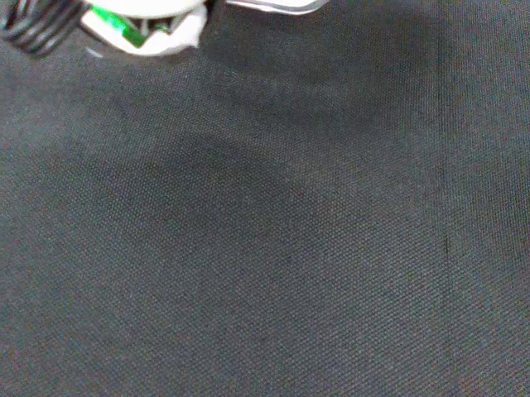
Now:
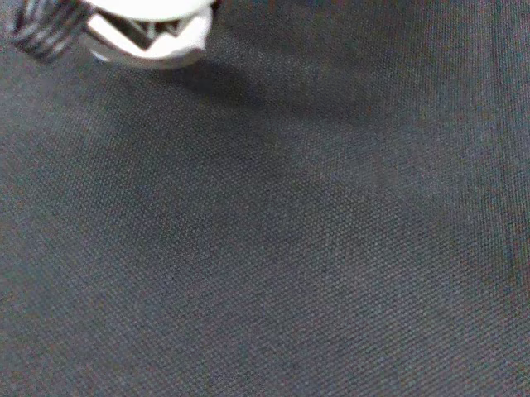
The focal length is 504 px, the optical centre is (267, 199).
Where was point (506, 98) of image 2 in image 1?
[447, 106]
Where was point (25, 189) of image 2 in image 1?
[34, 200]
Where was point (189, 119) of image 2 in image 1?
[172, 134]
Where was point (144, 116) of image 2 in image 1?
[133, 132]
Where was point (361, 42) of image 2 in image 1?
[321, 60]
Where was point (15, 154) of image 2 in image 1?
[24, 169]
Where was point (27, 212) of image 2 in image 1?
[37, 219]
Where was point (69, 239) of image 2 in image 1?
[73, 241]
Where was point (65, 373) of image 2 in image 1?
[75, 351]
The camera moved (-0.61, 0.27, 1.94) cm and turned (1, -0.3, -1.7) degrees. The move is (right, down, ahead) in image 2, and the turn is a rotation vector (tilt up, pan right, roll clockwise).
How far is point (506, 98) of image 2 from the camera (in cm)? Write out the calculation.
Same point in image 1: (447, 106)
Lens distortion: small
Corrected for the turn = (447, 106) rotated by (-1, 0.3, 1.7) degrees = (452, 120)
Parallax in x = 452 - 506 = -54 px
Pixels from centre = 452 - 267 = 185 px
Depth = (focal length * move right - pixels from centre * move ahead) / parallax = (504 * (-0.61) - 185 * 1.94) / (-54) = (-307.44 - 358.9) / (-54) = -666.34 / (-54) = 12.3 cm
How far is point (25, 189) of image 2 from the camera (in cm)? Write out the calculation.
Same point in image 1: (34, 200)
Lens distortion: small
Corrected for the turn = (34, 200) rotated by (-1, 0.3, 1.7) degrees = (37, 202)
Parallax in y = 202 - 189 = 13 px
Pixels from centre = 202 - 199 = 3 px
Depth = (focal length * move down - pixels from centre * move ahead) / parallax = (504 * 0.27 - 3 * 1.94) / 13 = (136.08 - 5.82) / 13 = 130.26 / 13 = 10.0 cm
